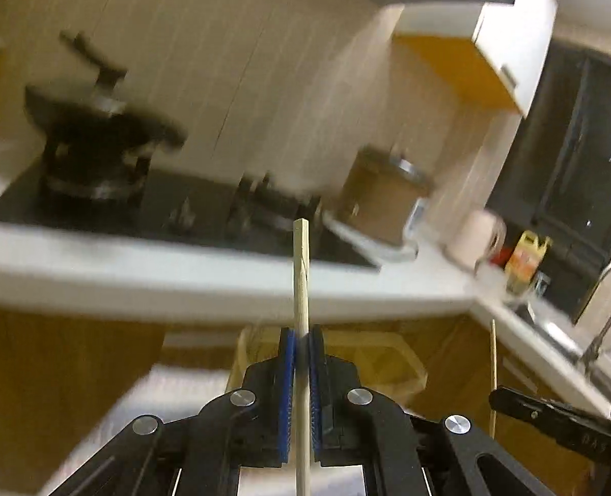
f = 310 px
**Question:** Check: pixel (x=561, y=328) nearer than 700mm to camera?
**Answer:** No.

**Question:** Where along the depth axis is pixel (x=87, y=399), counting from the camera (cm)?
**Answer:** 35.7

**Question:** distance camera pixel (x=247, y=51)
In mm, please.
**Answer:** 752

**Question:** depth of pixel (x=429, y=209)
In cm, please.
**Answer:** 136.4

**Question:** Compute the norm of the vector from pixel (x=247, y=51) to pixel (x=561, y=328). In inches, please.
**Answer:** 59.1

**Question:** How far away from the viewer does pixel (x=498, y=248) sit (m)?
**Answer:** 1.015

